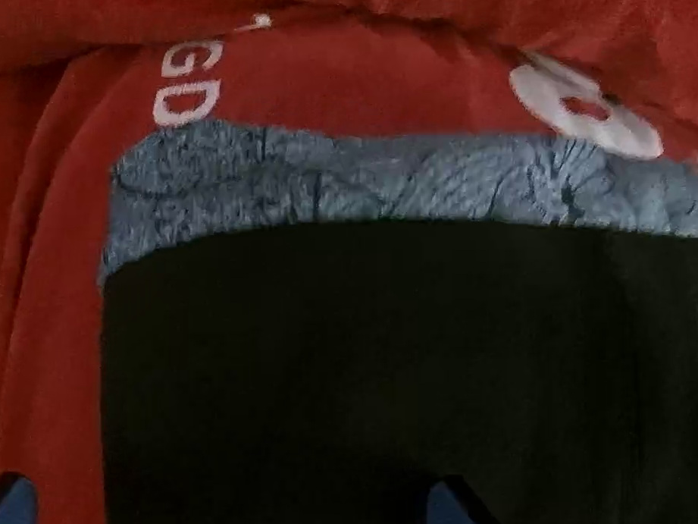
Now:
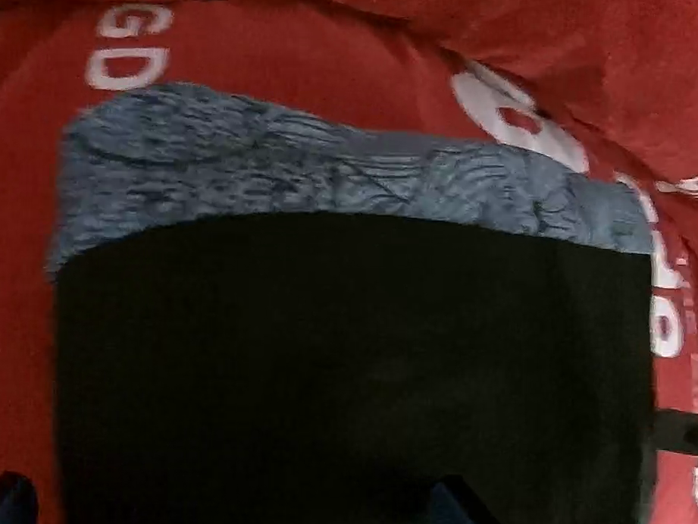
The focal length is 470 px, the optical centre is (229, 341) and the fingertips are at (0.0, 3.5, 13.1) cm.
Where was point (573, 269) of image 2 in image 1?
[621, 259]
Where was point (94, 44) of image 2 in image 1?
[156, 83]
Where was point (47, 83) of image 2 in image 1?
[116, 123]
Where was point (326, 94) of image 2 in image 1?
[368, 106]
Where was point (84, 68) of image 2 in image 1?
[148, 106]
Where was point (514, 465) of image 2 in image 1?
[545, 463]
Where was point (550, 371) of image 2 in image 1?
[590, 367]
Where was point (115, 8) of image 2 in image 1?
[171, 48]
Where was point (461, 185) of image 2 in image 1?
[461, 180]
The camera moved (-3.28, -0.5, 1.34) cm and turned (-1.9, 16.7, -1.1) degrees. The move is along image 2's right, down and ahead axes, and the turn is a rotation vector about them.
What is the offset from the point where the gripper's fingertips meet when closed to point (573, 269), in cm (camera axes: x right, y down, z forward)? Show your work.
Same point in image 1: (621, 259)
Lens distortion: too large to triangulate
Estimated depth ≈ 13.9 cm
Right of the camera ≈ 12.8 cm
Down from the camera ≈ -2.7 cm
From the fingertips = (right, down, depth) − fingertips = (12.8, -2.7, 13.9) − (0.0, 3.5, 13.1) = (12.8, -6.2, 0.8) cm
Between the fingers? no
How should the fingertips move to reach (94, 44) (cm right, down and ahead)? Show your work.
Same point in image 1: (156, 83)
Lens distortion: too large to triangulate
Estimated depth ≈ 17.6 cm
Right of the camera ≈ -6.1 cm
Down from the camera ≈ -13.5 cm
From the fingertips = (right, down, depth) − fingertips = (-6.1, -13.5, 17.6) − (0.0, 3.5, 13.1) = (-6.1, -17.0, 4.5) cm
Between the fingers? no
